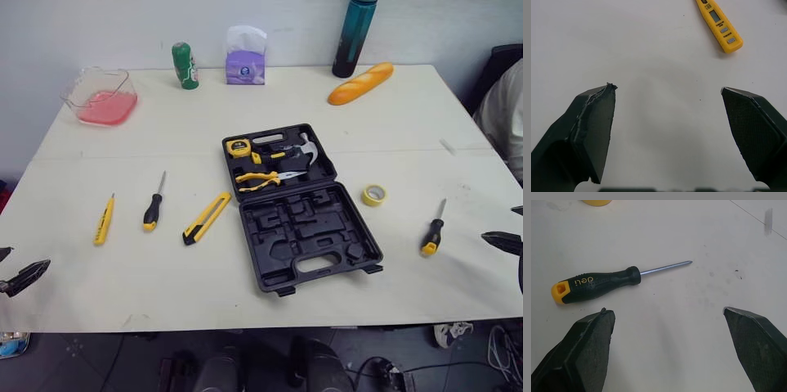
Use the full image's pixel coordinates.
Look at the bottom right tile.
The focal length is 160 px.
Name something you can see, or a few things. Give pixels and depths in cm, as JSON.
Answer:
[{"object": "screwdriver", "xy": [599, 282], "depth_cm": 15.1}]

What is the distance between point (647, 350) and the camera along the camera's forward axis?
6.09 inches

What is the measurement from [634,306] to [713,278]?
0.350ft

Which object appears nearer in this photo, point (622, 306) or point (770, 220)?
point (622, 306)

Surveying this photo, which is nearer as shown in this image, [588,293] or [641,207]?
[588,293]

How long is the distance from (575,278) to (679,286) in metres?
0.110

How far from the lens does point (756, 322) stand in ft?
0.225

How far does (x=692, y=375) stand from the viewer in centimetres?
15.3

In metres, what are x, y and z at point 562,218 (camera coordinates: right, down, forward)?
(-0.111, -0.089, 0.180)

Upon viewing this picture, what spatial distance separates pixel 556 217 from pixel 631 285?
117 millimetres

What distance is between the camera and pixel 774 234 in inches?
9.99

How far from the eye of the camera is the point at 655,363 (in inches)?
5.98

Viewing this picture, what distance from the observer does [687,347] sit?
0.163m

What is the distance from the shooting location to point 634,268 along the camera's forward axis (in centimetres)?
16.6

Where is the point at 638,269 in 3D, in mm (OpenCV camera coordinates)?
(-22, -27, 167)

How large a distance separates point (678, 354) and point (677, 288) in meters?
0.074

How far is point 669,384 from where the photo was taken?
0.148 m

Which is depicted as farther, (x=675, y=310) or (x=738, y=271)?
(x=738, y=271)
